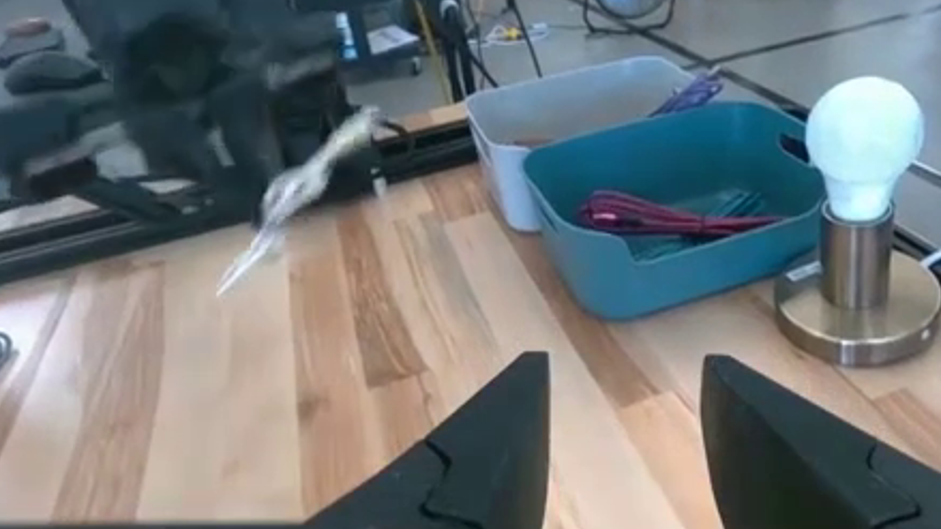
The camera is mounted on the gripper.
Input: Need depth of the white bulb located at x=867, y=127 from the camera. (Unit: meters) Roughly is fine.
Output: The camera is 0.35 m from the white bulb located at x=867, y=127.
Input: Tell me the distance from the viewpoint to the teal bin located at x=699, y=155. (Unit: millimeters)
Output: It's about 559 mm away.
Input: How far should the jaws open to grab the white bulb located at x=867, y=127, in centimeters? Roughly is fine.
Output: Roughly 5 cm.
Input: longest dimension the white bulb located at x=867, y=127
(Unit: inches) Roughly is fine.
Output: I'd say 3 in.
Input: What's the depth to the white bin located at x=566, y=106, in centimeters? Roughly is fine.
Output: I'd estimate 66 cm.
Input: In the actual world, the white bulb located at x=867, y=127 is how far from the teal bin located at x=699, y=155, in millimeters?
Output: roughly 211 mm
